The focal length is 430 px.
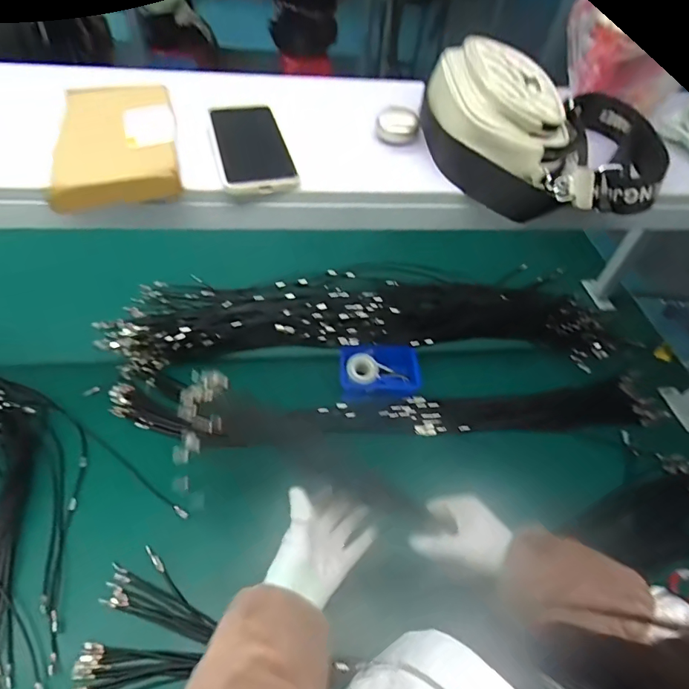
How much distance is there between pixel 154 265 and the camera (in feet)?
3.100

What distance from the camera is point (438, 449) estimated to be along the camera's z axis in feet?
2.578

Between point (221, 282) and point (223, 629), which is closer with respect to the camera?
point (223, 629)

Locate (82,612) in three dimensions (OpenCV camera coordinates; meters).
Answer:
(-0.345, 0.354, 0.573)

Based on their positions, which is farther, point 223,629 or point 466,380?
point 466,380

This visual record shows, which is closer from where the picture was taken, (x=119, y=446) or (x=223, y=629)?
(x=223, y=629)

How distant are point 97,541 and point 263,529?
0.236 meters

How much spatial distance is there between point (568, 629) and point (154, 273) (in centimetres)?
93.3

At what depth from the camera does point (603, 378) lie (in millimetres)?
870

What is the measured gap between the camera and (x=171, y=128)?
0.461 meters

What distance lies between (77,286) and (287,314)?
42.6cm

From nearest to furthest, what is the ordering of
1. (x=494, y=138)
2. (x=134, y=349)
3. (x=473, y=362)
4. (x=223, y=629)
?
(x=223, y=629) → (x=494, y=138) → (x=134, y=349) → (x=473, y=362)

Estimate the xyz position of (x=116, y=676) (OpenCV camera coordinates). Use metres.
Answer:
(-0.280, 0.407, 0.534)

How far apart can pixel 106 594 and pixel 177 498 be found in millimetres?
145

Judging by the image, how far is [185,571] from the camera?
0.613 m

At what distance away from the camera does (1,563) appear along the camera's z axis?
589mm

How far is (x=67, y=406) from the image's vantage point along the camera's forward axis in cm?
76.6

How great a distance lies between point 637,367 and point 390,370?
0.500 metres

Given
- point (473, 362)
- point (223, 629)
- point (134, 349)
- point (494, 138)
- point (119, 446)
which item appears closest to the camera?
point (223, 629)

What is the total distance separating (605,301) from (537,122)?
75.0 centimetres

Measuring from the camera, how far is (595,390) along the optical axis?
0.855 meters

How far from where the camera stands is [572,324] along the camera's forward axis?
0.944 m

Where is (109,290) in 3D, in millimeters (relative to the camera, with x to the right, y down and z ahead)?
(-490, -112, 906)
